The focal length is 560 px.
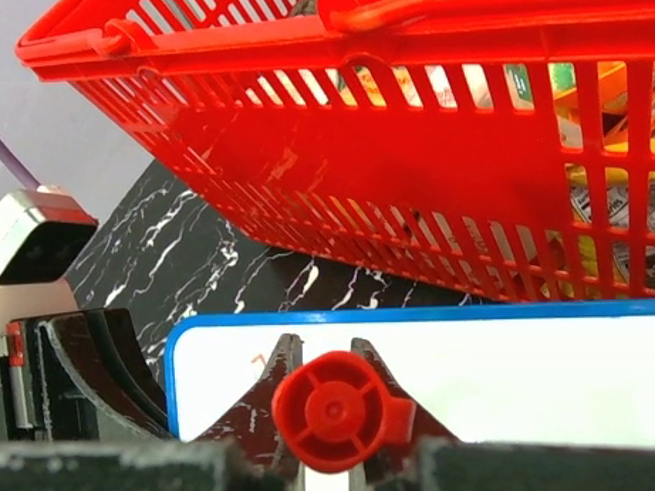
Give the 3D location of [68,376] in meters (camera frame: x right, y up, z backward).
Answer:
(-0.123, -0.062, -0.262)

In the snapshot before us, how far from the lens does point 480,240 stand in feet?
1.022

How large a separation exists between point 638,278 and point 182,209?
485 millimetres

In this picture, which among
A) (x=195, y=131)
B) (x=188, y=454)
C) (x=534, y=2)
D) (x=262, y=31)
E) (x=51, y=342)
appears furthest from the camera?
(x=195, y=131)

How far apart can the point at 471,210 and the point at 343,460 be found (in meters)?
0.219

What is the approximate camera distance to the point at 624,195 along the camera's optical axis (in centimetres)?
23.9

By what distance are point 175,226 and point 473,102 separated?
45.8 cm

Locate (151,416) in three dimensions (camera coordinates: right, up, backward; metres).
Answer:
(-0.086, -0.084, -0.268)

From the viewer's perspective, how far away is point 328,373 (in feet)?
0.263

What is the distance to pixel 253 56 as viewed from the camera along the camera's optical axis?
0.238 metres

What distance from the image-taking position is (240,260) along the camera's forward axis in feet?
1.720

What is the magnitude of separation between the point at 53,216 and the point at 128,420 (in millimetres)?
100

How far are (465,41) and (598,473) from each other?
159 mm

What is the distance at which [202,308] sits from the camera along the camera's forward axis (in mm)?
506

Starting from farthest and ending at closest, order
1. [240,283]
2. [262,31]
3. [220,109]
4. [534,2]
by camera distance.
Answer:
1. [240,283]
2. [220,109]
3. [262,31]
4. [534,2]

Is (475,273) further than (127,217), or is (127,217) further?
(127,217)

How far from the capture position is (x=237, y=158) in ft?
1.188

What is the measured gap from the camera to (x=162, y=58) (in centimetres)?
27.8

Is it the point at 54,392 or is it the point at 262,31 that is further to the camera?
the point at 54,392

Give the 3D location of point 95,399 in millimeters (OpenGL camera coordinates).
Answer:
(-105, -70, -249)

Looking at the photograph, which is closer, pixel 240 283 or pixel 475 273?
pixel 475 273

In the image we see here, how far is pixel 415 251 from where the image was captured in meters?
0.356

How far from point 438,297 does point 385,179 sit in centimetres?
13.5
